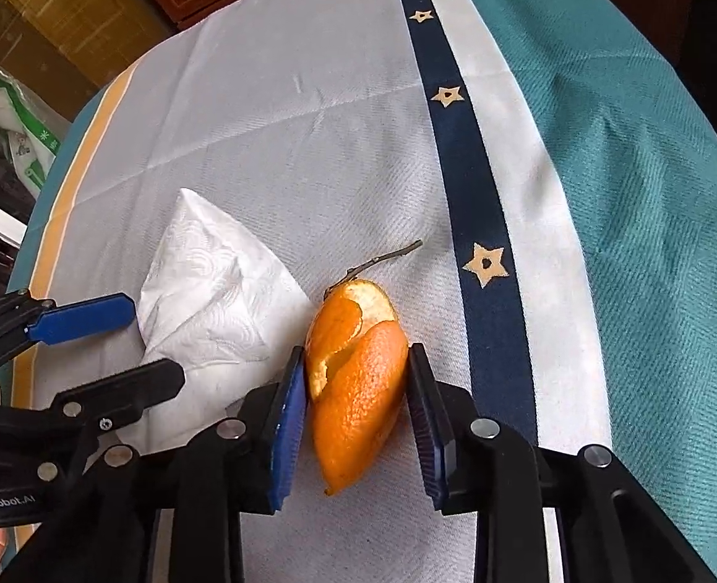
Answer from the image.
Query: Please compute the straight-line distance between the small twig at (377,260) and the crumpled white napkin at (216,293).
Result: Around 6.4 cm.
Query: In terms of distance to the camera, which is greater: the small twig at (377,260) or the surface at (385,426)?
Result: The small twig at (377,260).
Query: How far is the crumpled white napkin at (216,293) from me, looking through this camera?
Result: Around 14.2 cm.
